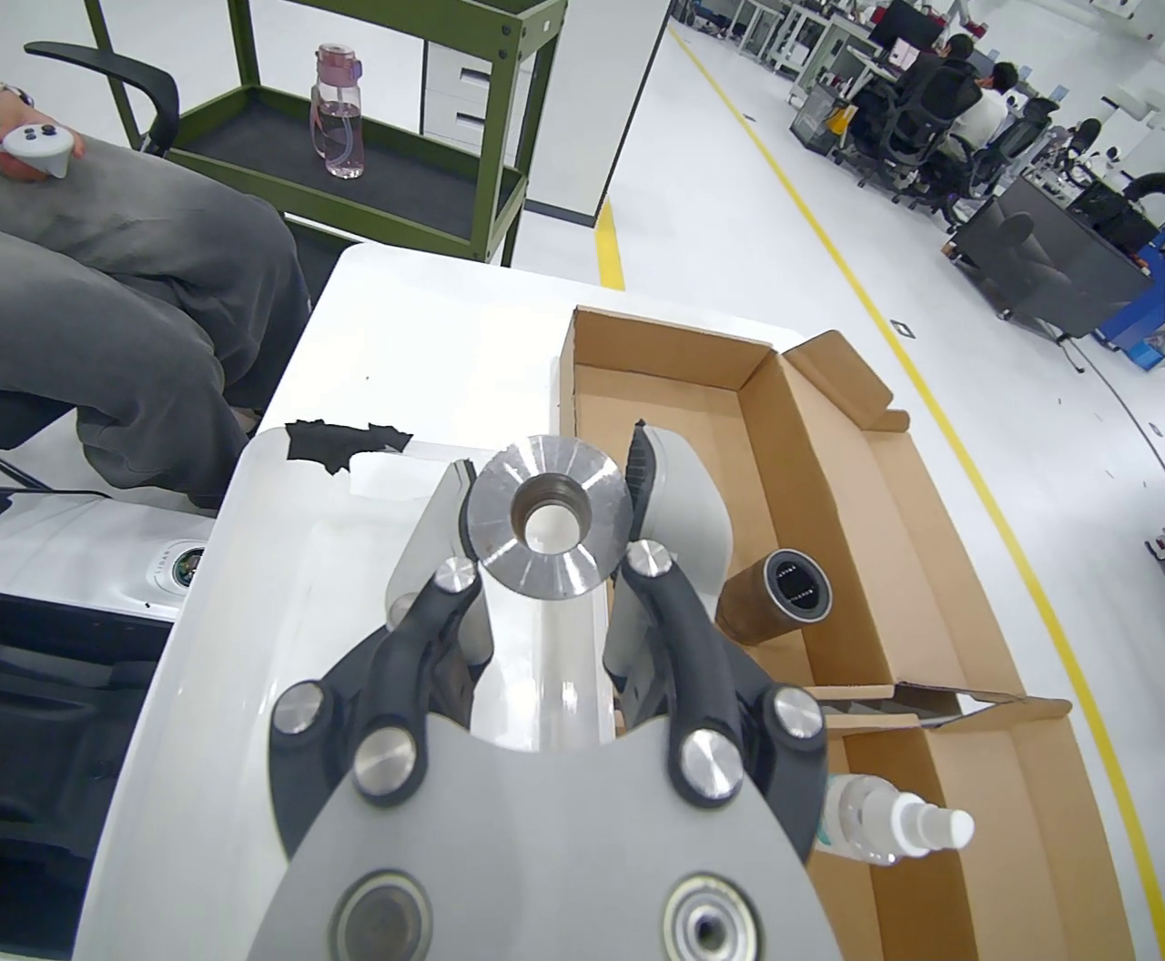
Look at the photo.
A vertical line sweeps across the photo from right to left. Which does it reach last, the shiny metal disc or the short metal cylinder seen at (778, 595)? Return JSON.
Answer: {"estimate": "the shiny metal disc"}
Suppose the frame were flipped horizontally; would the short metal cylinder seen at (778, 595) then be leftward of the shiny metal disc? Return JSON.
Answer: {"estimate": "yes"}
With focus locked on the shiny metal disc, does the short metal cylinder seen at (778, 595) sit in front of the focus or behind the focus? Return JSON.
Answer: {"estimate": "behind the focus"}
